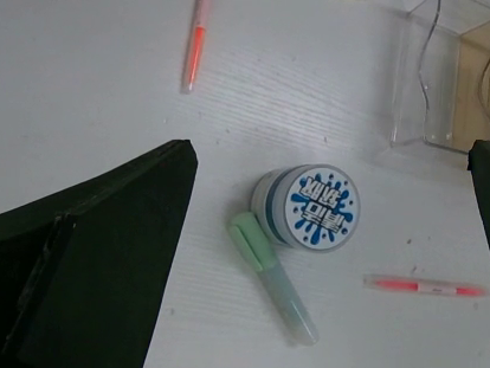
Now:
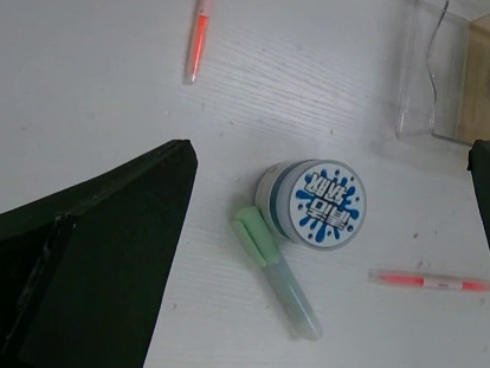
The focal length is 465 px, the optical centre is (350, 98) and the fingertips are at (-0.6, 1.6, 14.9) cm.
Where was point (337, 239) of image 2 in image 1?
[332, 242]
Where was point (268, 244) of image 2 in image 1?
[264, 249]
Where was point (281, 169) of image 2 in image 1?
[276, 175]
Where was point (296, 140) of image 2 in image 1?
[291, 147]
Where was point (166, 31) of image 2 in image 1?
[163, 42]
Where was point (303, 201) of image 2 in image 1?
[298, 205]
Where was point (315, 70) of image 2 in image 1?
[309, 80]
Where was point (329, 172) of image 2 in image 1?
[323, 176]
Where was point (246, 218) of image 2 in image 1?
[243, 223]
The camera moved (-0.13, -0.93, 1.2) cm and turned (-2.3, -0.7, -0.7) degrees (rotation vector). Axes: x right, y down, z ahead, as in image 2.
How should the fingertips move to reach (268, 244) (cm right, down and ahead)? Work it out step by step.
Match in image 1: (264, 249)
Lens distortion: small
Corrected for the turn = (264, 249) rotated by (2.3, 0.7, 0.7) degrees = (269, 227)
Parallax in y = 227 − 244 = -17 px
Pixels from centre = 227 − 98 = 129 px
Depth = (focal length × move down − pixels from centre × move ahead) ÷ parallax = (465 × (-0.93) − 129 × 1.2) ÷ (-17) = (-432.45 − 154.8) ÷ (-17) = -587.25 ÷ (-17) = 34.5 cm
Right of the camera = (x − centre x) × depth ÷ focal length = (268 − 350) × 34.5 ÷ 465 = -6.1 cm
Down from the camera = (y − centre y) × depth ÷ focal length = (244 − 98) × 34.5 ÷ 465 = 10.8 cm
Offset = (right, down, depth) − fingertips = (-6.1, 10.8, 34.5) − (-0.6, 1.6, 14.9) = (-5.5, 9.2, 19.6) cm
Between the fingers? no
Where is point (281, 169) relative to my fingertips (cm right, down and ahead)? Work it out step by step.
Match in image 1: (276, 175)
Lens distortion: small
Corrected for the turn = (276, 175) rotated by (2.3, 0.7, 0.7) degrees = (281, 155)
Parallax in y = 155 − 169 = -14 px
Pixels from centre = 155 − 98 = 57 px
Depth = (focal length × move down − pixels from centre × move ahead) ÷ parallax = (465 × (-0.93) − 57 × 1.2) ÷ (-14) = (-432.45 − 68.4) ÷ (-14) = -500.85 ÷ (-14) = 35.8 cm
Right of the camera = (x − centre x) × depth ÷ focal length = (281 − 350) × 35.8 ÷ 465 = -5.3 cm
Down from the camera = (y − centre y) × depth ÷ focal length = (169 − 98) × 35.8 ÷ 465 = 5.5 cm
Offset = (right, down, depth) − fingertips = (-5.3, 5.5, 35.8) − (-0.6, 1.6, 14.9) = (-4.7, 3.9, 20.9) cm
Between the fingers? no
